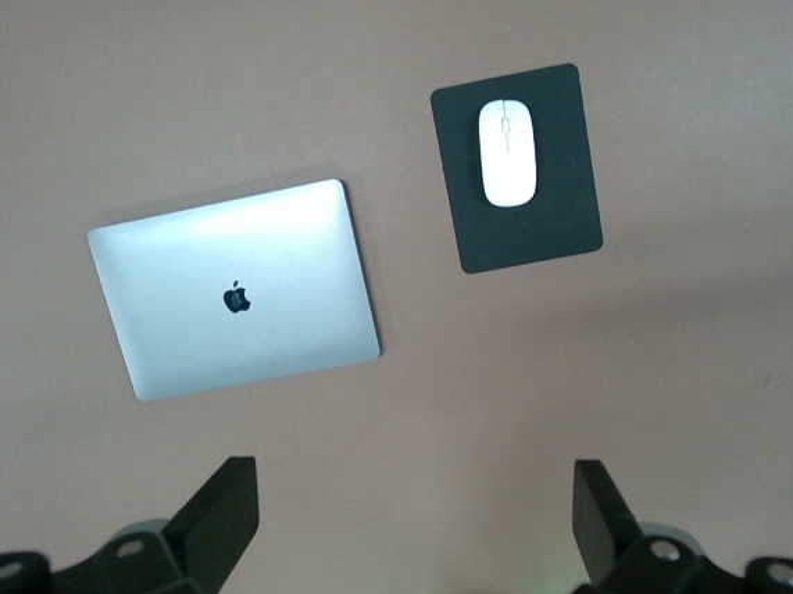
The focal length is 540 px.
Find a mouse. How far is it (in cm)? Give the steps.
Location: (504, 118)
Edge pixels: (503, 101), (512, 206)
Size in pixels = √((512 − 503)² + (206 − 101)²) = 105 px
Physical size ≈ 11.2 cm
Distance from the camera = focal length × physical size ÷ size in pixels = 540 × 11.2 ÷ 105 = 57.6 cm
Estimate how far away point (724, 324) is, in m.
0.63
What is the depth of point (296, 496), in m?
0.68
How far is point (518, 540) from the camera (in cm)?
68.5
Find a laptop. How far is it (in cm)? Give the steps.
Location: (242, 290)
Edge pixels: (113, 319), (360, 267)
Size in pixels = √((360 − 113)² + (319 − 267)²) = 252 px
Physical size ≈ 30.5 cm
Distance from the camera = focal length × physical size ÷ size in pixels = 540 × 30.5 ÷ 252 = 65.4 cm
